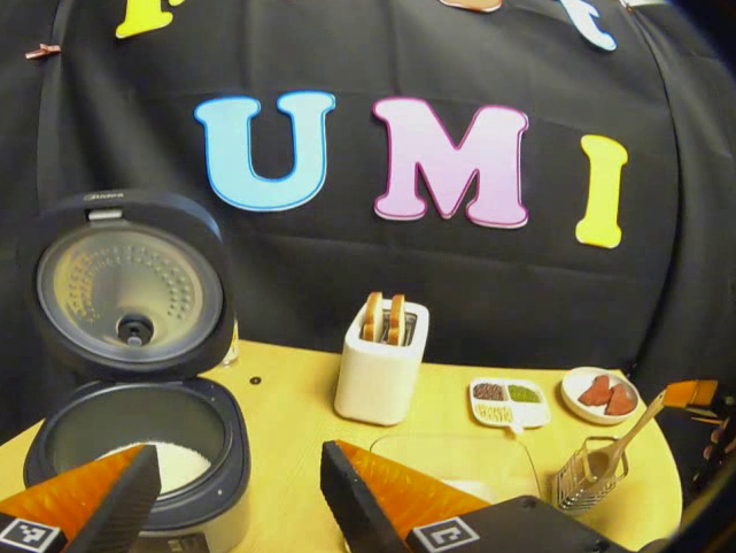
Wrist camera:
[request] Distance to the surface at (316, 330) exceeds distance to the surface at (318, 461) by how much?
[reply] About 41.1 cm
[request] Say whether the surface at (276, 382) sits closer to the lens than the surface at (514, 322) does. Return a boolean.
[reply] True
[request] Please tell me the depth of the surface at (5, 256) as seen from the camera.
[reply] About 59.0 cm
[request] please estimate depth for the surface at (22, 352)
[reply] About 63.8 cm
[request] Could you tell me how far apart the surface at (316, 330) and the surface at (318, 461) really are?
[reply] About 44.4 cm
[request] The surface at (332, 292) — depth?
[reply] About 85.6 cm
